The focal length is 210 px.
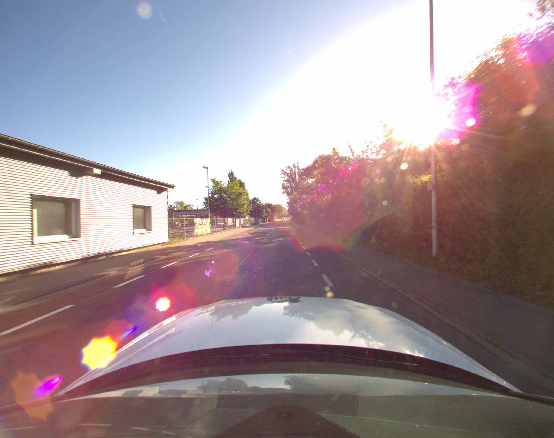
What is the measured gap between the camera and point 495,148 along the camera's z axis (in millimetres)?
4431

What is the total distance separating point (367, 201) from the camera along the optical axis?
11510mm

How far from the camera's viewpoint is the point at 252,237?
16307 mm

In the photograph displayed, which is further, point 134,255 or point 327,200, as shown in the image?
point 327,200

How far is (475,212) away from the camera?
4.77 metres

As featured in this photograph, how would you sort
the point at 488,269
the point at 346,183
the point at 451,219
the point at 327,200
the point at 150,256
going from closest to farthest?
the point at 488,269 → the point at 451,219 → the point at 150,256 → the point at 346,183 → the point at 327,200

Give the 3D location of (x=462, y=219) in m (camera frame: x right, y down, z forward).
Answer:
(4.43, 0.03, 5.05)

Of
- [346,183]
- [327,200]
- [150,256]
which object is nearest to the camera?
[150,256]

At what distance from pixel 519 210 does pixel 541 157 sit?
97 cm

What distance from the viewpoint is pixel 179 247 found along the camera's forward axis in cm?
1196

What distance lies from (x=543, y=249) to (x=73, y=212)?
1278 centimetres

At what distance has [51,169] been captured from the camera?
6.81 m

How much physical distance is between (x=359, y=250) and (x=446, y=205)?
3.88m

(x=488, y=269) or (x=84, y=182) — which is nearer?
(x=488, y=269)

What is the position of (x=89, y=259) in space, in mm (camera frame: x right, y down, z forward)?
(-7549, 1600, 8153)

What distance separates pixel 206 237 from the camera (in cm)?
1802

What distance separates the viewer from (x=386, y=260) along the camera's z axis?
6.84m

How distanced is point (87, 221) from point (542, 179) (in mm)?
12837

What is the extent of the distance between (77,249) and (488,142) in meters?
12.4

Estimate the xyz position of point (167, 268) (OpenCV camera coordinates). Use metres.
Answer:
(-3.58, 1.57, 6.56)

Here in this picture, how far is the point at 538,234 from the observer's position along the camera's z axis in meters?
3.58

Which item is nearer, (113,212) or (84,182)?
(84,182)

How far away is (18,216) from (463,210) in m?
12.0
